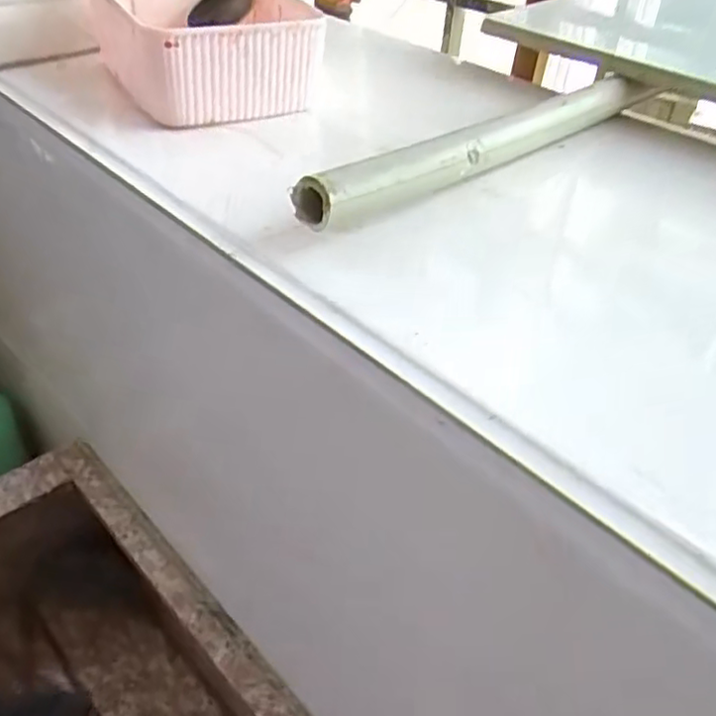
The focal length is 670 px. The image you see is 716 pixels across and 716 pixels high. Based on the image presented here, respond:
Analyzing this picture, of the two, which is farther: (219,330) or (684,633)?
(219,330)

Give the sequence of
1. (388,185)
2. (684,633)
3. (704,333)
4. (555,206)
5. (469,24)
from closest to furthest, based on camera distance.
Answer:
(684,633) < (388,185) < (555,206) < (704,333) < (469,24)

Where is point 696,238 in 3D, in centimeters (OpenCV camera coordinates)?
(18.2, -6.4, 35.5)

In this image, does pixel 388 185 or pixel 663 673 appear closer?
pixel 663 673

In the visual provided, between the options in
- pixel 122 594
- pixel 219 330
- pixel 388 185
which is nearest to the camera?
pixel 388 185

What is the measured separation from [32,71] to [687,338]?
1.338 feet

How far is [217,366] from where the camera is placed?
0.304 meters

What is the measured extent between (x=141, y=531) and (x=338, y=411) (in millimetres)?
322

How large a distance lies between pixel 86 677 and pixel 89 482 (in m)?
0.152

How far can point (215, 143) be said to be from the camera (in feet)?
1.033

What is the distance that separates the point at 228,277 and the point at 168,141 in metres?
0.103

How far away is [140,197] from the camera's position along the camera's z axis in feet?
0.926

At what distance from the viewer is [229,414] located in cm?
32.0

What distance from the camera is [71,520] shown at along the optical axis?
55.3cm

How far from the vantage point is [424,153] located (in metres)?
0.262

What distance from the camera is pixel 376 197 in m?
0.249

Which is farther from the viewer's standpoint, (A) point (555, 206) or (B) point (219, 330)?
(A) point (555, 206)

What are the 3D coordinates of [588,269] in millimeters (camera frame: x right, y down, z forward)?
(127, -48, 364)

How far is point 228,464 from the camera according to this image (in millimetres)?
346

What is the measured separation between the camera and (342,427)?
24.2cm

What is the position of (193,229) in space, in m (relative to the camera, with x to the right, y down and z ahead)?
(-0.064, -0.051, 0.261)

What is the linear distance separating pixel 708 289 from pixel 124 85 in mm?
342
